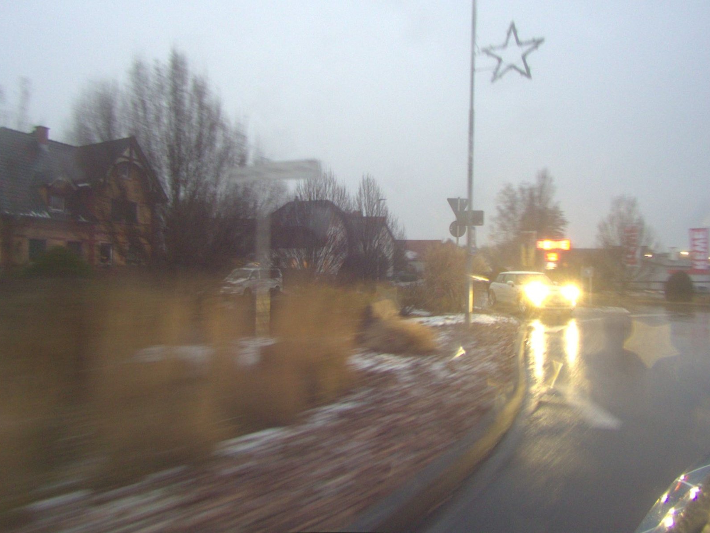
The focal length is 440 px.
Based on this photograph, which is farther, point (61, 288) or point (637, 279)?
point (637, 279)

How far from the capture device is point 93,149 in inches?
363

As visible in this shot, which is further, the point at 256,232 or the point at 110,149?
the point at 256,232

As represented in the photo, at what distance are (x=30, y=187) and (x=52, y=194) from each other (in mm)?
1418

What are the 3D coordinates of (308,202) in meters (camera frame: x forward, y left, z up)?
(21.45, 2.29, 3.01)

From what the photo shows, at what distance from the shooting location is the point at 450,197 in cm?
1605

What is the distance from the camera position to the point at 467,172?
32.7ft

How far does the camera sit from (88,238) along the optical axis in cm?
996

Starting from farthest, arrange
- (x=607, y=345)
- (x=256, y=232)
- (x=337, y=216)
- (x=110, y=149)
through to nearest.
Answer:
1. (x=337, y=216)
2. (x=256, y=232)
3. (x=110, y=149)
4. (x=607, y=345)

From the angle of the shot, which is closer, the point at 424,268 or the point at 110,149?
the point at 110,149

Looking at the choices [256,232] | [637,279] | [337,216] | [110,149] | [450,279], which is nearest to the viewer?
[110,149]

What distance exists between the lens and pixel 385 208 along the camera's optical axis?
2632 centimetres

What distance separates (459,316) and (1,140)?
11870 mm

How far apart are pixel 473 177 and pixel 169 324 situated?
7.66 metres

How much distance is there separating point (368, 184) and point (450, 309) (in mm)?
14634

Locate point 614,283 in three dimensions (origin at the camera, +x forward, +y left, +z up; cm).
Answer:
(2729, -1563, -98)

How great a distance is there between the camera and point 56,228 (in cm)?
944

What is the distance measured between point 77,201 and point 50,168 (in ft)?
2.87

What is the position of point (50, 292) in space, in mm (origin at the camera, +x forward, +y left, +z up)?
(5126, 3644, -298)

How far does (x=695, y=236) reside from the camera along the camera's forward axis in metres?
43.6

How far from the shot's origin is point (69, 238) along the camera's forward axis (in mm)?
9204

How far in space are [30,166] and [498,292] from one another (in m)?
15.5

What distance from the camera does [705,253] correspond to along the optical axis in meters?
43.2
